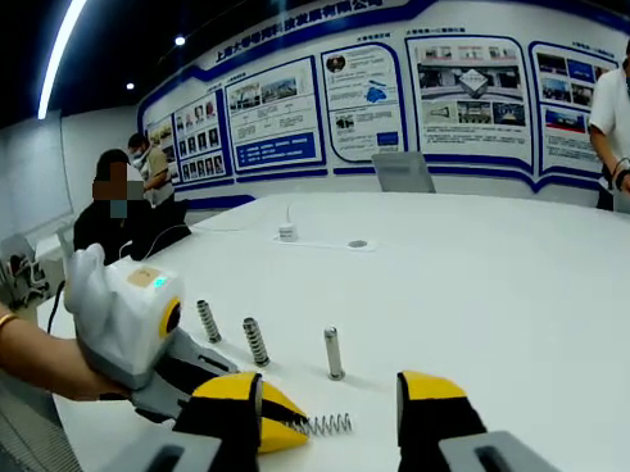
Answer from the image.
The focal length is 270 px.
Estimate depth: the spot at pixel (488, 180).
Somewhere near 1787 millimeters.

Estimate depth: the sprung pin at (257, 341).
Somewhere near 255 millimeters.

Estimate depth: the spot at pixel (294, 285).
Somewhere near 432 millimeters.

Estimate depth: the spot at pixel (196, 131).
Somewhere near 3132 millimeters.

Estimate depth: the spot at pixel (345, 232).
Somewhere near 652 millimeters.

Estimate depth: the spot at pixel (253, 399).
Somewhere near 78 millimeters.

